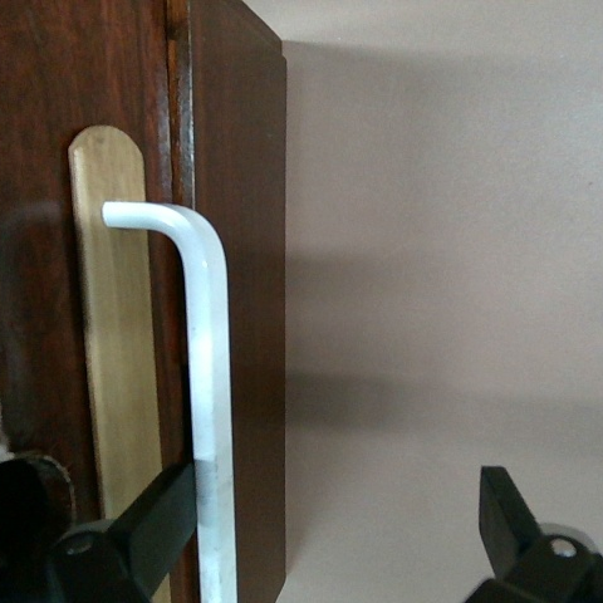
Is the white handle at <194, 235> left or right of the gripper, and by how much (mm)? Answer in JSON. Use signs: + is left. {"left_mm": 38}
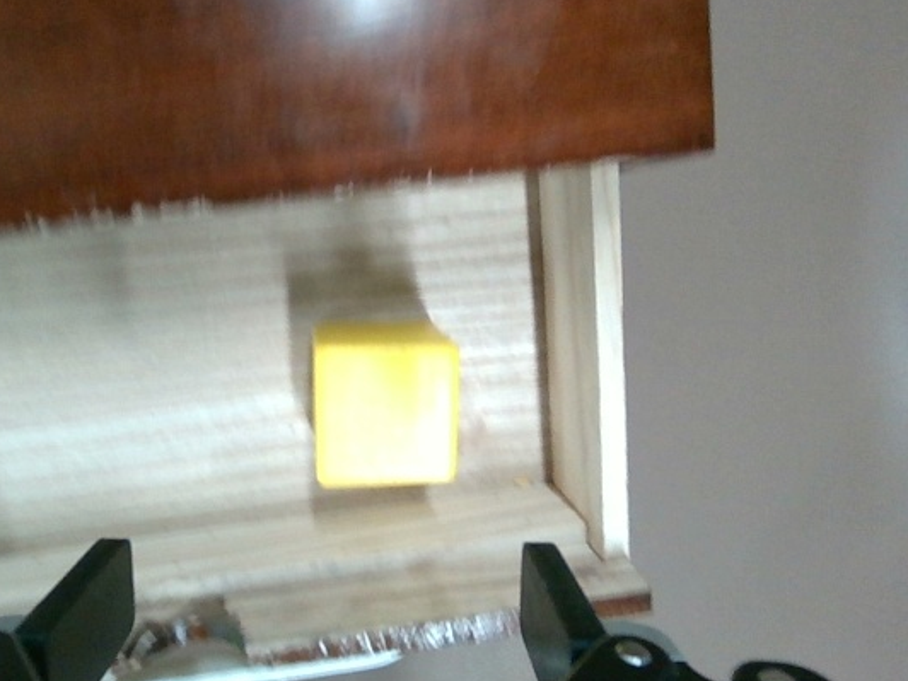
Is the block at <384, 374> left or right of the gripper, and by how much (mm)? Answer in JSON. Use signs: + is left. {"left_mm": -16}
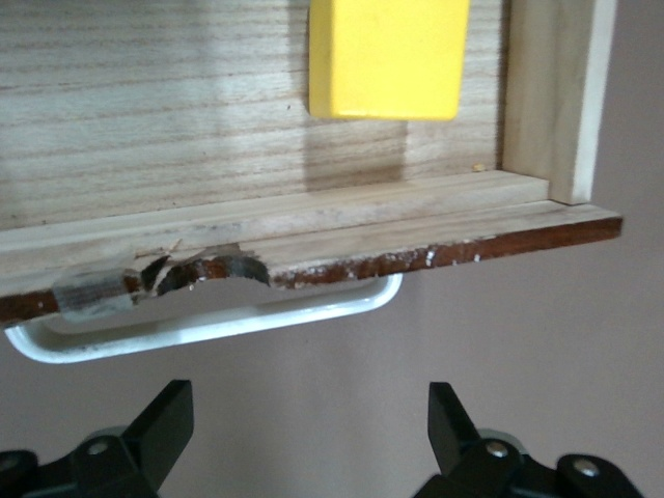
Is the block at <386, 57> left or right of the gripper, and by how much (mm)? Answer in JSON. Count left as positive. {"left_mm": -28}
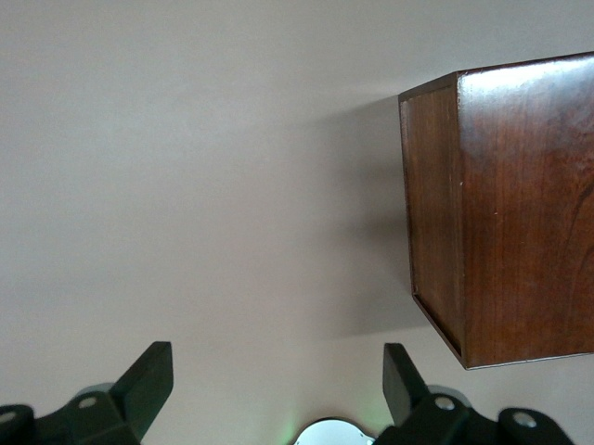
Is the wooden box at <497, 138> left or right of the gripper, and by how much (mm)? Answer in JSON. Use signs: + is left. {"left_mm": -216}
